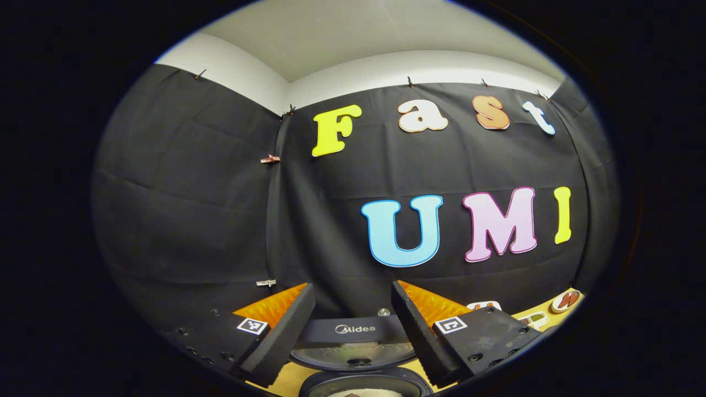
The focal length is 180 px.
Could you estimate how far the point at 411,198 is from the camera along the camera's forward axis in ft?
2.166

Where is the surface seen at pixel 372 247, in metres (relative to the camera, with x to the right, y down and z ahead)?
(0.078, 0.202, 0.672)

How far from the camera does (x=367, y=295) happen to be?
0.622m

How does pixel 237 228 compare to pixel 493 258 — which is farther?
pixel 237 228

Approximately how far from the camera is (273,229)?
823mm

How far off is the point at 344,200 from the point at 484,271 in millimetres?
686

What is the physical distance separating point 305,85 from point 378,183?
124.0 cm

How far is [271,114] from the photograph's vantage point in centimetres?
97.6

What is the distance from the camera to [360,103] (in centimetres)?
87.1

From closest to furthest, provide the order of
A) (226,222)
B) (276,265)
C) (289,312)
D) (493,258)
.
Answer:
(289,312), (493,258), (226,222), (276,265)

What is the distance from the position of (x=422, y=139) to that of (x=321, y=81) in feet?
3.412

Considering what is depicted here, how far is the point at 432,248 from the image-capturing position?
584mm

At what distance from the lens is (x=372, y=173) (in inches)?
29.47

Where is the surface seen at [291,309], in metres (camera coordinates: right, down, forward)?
(-0.041, 0.082, 0.092)

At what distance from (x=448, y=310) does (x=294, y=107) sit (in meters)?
1.438

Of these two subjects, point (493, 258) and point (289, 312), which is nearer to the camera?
point (289, 312)

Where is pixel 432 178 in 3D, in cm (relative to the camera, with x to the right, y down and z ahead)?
(31.7, -10.7, 64.3)

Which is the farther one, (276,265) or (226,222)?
(276,265)

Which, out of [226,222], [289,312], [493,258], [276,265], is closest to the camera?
[289,312]

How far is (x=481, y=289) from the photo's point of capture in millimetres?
462

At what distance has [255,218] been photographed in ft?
2.524

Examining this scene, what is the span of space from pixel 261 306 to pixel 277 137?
1173 millimetres

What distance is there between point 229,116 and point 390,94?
2.971 feet
